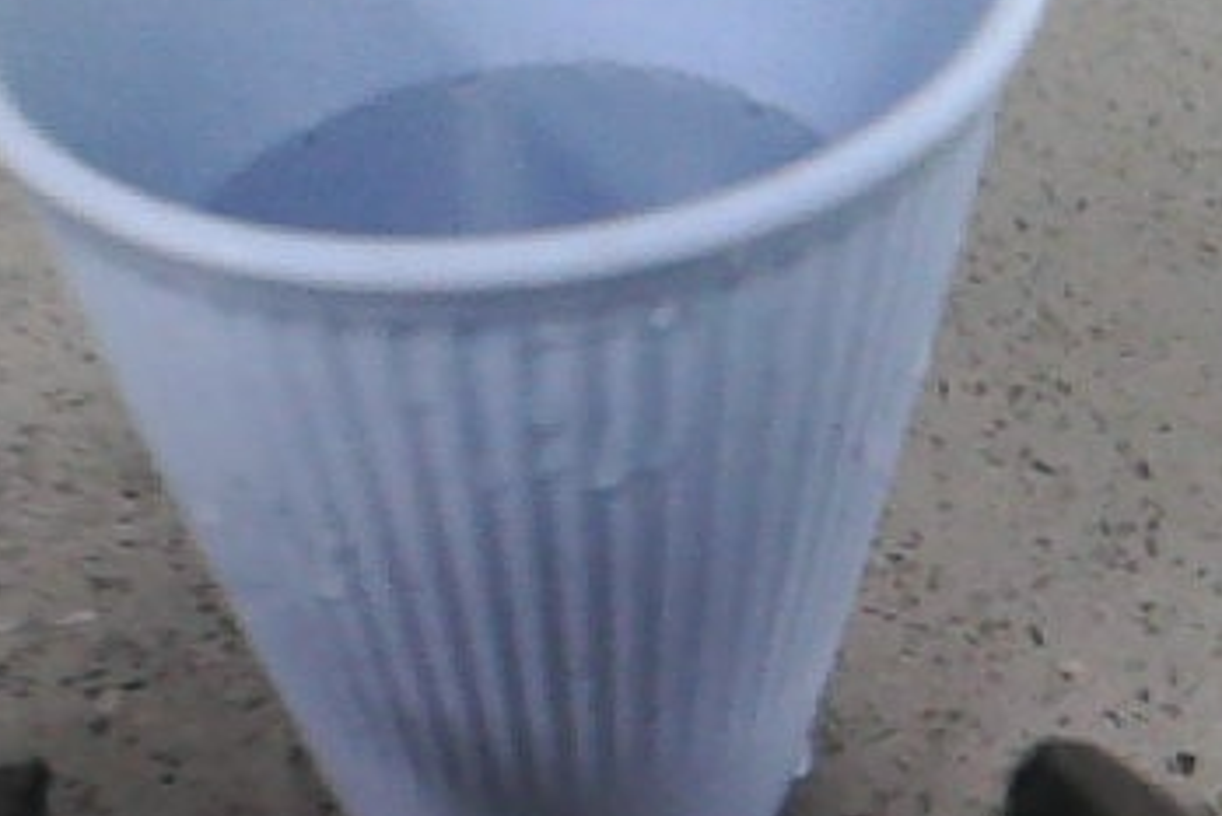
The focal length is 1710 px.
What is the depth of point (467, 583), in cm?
12.7
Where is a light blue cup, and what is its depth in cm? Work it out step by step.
Position in the image: (526, 499)
Edge pixels: (165, 476), (1043, 1)
Size in the image = √((1043 - 165)² + (476 - 1)²) = 998 px
Real size ≈ 7.4 cm
Distance = focal length · real size / size in the image = 1710 · 7.4 / 998 = 12.7 cm
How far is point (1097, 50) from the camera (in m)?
0.30
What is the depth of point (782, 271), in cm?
10.8
